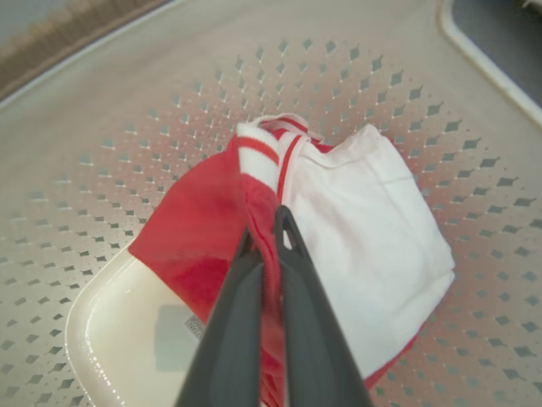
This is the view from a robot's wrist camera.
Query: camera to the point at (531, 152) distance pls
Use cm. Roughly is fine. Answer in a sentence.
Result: The picture puts the point at (531, 152) at a depth of 11 cm.
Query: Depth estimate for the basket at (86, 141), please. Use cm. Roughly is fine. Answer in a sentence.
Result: Looking through the camera, the basket at (86, 141) is about 13 cm away.
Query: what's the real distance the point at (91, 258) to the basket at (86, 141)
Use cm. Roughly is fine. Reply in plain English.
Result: Straight-line distance, the point at (91, 258) to the basket at (86, 141): 10 cm.
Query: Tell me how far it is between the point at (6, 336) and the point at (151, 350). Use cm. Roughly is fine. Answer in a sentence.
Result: The estimated distance from the point at (151, 350) to the point at (6, 336) is 9 cm.
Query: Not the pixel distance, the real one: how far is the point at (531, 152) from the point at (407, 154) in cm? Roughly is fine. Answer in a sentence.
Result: distance from the point at (531, 152) to the point at (407, 154) is roughly 6 cm
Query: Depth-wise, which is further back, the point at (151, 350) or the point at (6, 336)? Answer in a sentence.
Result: Comparing the point at (151, 350) with the point at (6, 336), the object at greater depth is the point at (151, 350).
